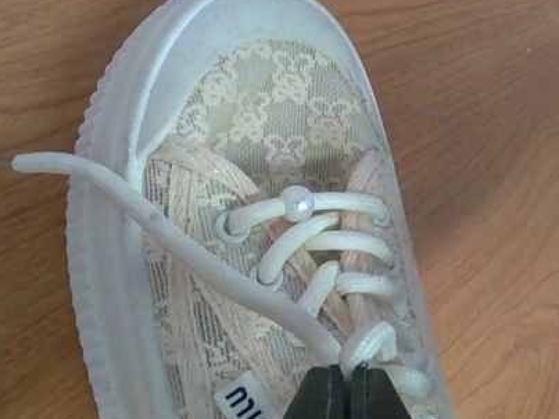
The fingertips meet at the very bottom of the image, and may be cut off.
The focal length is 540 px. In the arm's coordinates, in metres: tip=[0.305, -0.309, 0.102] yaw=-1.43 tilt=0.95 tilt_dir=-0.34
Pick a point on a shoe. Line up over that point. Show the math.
Shoe: pixel (240, 242)
Spot straight below the gripper: (267, 406)
Error right in the image ≈ -0.007 m
Error up in the image ≈ 0.039 m
Image right, in the arm's axes = (cos(yaw), sin(yaw)) = (cos(-1.43), sin(-1.43)) = (0.140, -0.990)
Image up, in the arm's axes = (-sin(yaw), cos(yaw)) = (0.990, 0.140)
Move = error right × image right + error up × image up = -0.007 × (0.140, -0.990) + 0.039 × (0.990, 0.140) = (0.038, 0.012) m
Goal = tip + move = (0.305, -0.309) + (0.038, 0.012) = (0.343, -0.297) m
Length of the move = √(0.038² + 0.012²) = 0.040 m
Lined up to begin with (within 0.02 m)? 0.040 ≥ 0.02, so no
